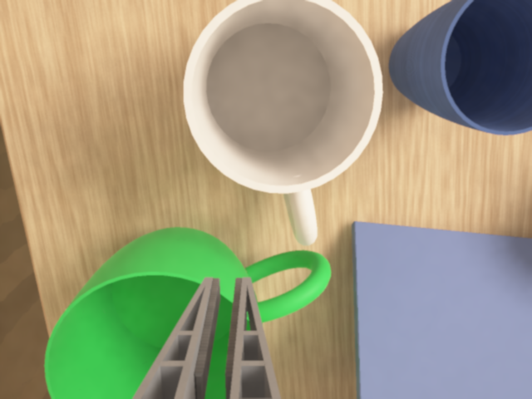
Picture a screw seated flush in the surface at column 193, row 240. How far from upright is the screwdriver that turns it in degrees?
84 degrees
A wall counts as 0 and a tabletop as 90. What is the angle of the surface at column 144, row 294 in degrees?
90 degrees
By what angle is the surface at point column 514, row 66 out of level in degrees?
84 degrees
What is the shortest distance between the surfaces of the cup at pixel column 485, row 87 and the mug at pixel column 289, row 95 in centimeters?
2.2 cm
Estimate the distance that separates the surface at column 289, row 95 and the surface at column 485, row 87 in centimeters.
10.1 cm
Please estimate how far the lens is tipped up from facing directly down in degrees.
16 degrees
